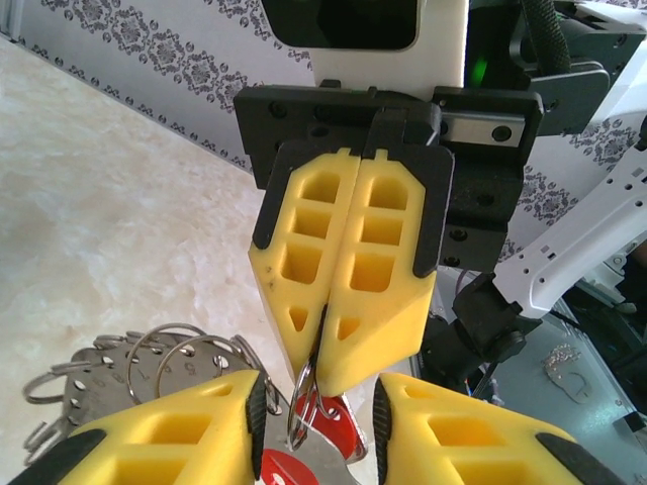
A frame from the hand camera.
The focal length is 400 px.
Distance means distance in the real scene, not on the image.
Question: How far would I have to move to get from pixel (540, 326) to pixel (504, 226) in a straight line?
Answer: 81.2 centimeters.

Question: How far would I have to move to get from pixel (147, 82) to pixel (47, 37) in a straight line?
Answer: 16.2 centimeters.

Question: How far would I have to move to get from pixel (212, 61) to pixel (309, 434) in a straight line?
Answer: 65.3 centimeters.

